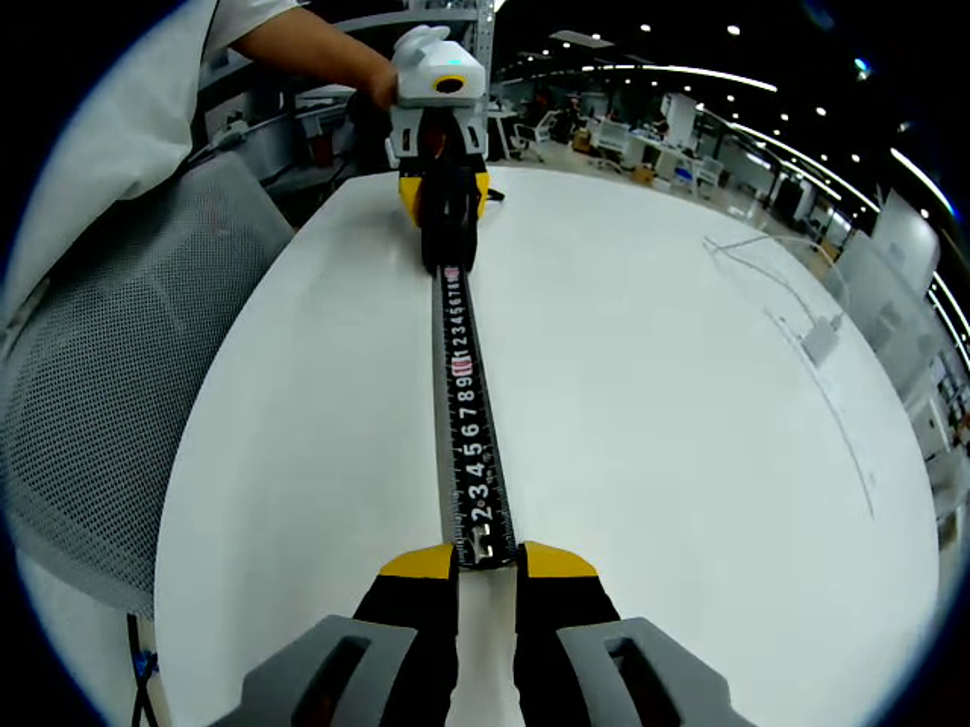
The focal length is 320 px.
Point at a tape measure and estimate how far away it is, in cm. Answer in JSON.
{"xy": [470, 462], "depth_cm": 14.4}
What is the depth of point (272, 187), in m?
0.88
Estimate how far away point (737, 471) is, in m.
0.15
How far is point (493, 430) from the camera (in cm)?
15.6
